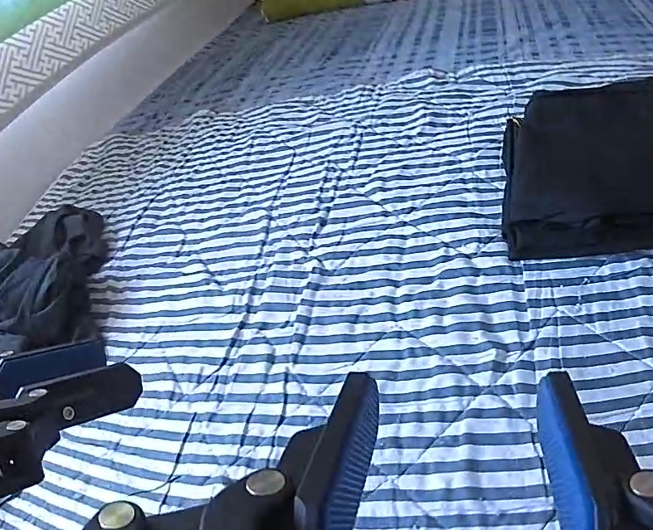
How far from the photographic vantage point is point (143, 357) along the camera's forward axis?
0.54m

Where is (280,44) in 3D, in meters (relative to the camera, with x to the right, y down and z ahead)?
(-0.147, -0.591, 1.306)

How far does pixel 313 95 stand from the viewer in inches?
36.19

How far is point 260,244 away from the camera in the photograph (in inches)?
24.17

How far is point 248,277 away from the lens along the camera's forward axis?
0.57 m

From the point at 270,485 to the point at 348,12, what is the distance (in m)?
1.53

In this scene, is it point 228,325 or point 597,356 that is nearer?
point 597,356

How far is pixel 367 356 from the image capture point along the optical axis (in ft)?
1.46

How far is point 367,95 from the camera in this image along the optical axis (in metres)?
0.84

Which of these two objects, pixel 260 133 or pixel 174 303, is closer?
pixel 174 303

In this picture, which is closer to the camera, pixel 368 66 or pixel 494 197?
pixel 494 197

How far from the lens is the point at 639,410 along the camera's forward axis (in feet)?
1.03

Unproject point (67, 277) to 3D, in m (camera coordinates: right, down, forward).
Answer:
(-0.337, 0.017, 0.600)

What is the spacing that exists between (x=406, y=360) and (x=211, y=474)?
19.7 cm

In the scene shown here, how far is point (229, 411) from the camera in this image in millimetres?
449

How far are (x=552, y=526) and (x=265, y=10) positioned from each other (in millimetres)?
1617

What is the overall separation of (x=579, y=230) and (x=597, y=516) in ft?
1.38

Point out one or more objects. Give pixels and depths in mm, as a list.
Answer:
- folded black garment [611, 168]: 435 mm
- striped bed [370, 260]: 528 mm
